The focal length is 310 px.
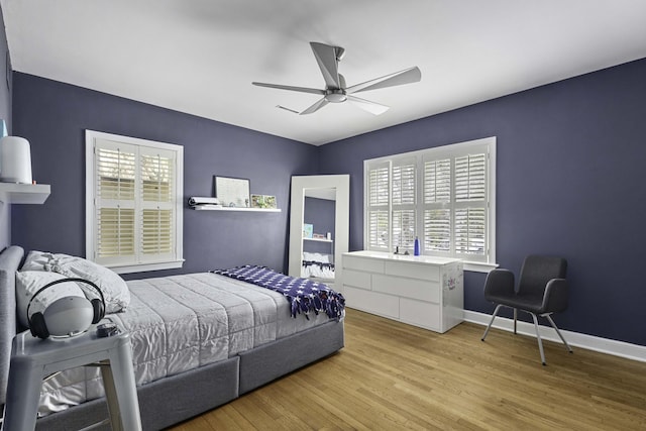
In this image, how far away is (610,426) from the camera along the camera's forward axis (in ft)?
6.18

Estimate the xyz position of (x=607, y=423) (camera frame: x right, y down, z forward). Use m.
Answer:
(1.74, 1.27, 1.91)

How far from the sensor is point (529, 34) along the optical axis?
2.34 meters

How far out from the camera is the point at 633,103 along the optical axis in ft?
9.07

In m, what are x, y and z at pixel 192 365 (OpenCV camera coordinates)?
(-0.83, 0.95, 1.98)

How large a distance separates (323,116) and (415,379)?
3214mm

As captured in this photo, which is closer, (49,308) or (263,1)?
(49,308)

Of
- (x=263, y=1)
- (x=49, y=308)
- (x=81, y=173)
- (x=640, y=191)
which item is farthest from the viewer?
(x=81, y=173)

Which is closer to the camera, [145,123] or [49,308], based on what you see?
[49,308]

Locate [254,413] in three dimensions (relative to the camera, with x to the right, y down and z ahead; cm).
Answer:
(-44, 128, 202)

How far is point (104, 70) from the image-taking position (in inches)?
115

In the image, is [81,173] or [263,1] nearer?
[263,1]

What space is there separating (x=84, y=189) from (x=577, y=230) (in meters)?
5.02

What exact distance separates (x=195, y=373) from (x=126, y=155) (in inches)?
108

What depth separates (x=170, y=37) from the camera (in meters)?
2.40

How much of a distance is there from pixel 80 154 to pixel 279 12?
2652 mm

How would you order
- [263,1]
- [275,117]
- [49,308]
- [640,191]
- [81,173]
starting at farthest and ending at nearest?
[275,117] → [81,173] → [640,191] → [263,1] → [49,308]

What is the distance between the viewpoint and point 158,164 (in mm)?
3840

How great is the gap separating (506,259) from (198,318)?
10.6ft

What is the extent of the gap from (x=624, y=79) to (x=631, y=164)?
766mm

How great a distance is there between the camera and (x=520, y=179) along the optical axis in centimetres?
341

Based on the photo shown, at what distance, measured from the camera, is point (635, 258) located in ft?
9.02

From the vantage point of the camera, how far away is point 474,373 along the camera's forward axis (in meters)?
2.52
